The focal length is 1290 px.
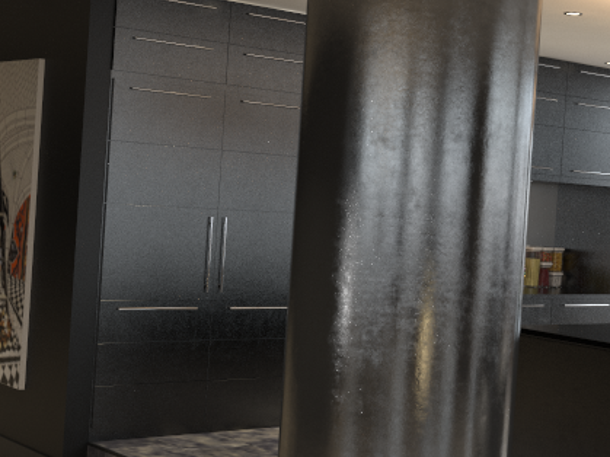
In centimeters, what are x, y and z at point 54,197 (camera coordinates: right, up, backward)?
(-137, 17, -727)

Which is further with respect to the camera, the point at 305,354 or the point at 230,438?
the point at 230,438

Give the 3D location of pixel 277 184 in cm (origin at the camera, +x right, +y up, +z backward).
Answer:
(-16, 27, -775)

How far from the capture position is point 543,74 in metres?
9.02

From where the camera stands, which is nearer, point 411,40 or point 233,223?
point 411,40

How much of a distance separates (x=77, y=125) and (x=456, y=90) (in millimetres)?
3057

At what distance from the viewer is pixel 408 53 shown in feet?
15.0

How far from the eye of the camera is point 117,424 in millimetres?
7236

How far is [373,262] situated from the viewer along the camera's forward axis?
462 cm

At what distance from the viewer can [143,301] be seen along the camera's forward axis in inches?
287

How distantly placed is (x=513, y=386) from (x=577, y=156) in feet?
15.8

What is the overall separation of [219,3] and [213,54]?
0.29 metres

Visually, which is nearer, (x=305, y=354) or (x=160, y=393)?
(x=305, y=354)

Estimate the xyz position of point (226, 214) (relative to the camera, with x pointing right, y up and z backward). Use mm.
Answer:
(-450, 80, -7560)

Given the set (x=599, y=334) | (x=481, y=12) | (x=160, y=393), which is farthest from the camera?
(x=160, y=393)

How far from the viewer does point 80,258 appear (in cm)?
707

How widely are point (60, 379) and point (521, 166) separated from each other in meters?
3.39

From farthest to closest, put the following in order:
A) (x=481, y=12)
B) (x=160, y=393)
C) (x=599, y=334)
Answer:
(x=160, y=393) > (x=599, y=334) > (x=481, y=12)

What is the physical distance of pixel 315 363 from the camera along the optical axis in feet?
15.5

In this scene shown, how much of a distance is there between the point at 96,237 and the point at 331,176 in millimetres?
2715

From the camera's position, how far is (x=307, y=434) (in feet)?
15.6

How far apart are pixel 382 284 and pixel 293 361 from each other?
0.48 meters

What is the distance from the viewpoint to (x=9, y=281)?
7.63 meters
